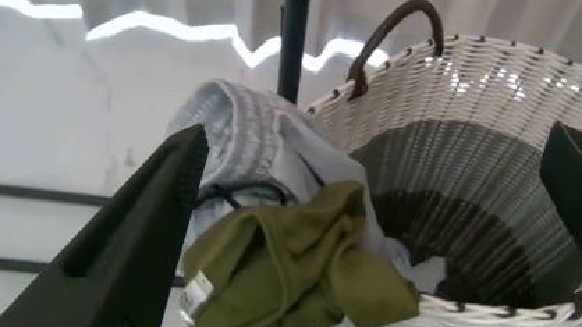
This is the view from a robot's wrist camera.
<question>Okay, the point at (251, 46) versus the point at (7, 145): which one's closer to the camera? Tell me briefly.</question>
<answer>The point at (7, 145), it seems.</answer>
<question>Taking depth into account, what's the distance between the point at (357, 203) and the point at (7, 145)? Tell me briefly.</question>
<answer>Around 85.3 centimeters.</answer>
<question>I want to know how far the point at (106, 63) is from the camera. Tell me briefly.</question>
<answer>About 112.8 centimeters.</answer>
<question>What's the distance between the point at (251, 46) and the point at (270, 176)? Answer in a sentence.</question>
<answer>That's roughly 91.2 centimeters.</answer>
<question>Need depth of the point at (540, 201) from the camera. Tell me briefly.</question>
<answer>About 65.1 centimeters from the camera.</answer>
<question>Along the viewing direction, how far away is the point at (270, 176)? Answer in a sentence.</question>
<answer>The depth is 35.8 centimeters.</answer>
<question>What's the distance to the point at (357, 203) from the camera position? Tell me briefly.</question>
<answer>Roughly 34.7 centimeters from the viewpoint.</answer>
